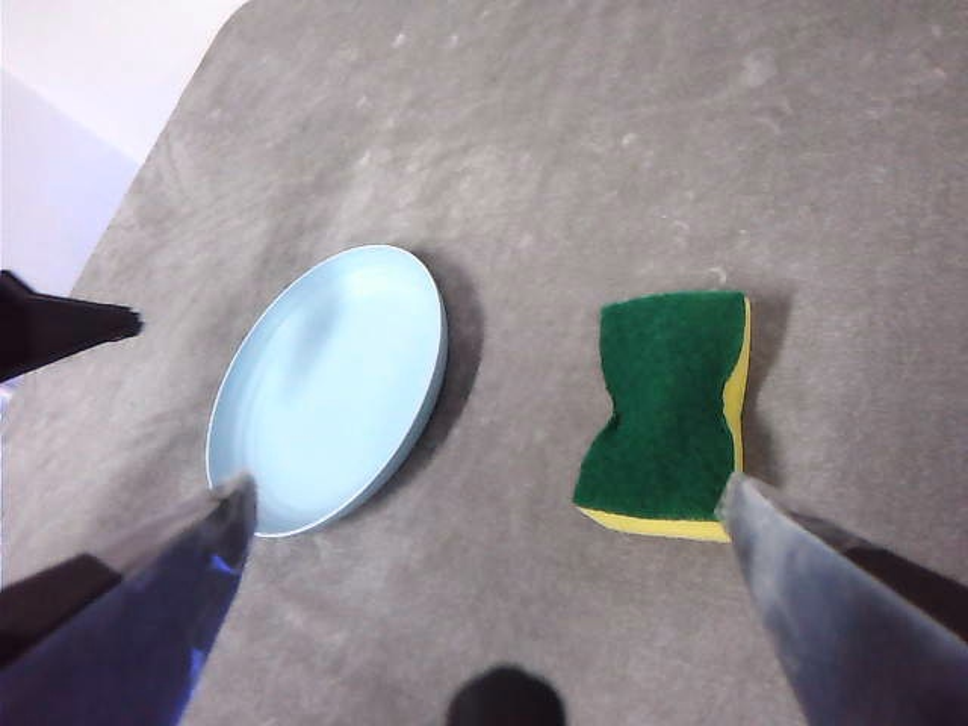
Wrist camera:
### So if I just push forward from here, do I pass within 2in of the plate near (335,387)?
No

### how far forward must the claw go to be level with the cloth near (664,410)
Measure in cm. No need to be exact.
14cm

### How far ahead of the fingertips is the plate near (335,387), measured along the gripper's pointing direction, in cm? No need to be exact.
30cm

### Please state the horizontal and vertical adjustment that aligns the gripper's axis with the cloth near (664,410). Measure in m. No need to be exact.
0.07m to the right, 0.05m down

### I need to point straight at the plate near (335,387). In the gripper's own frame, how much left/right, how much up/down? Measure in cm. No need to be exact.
11cm to the left, 11cm down

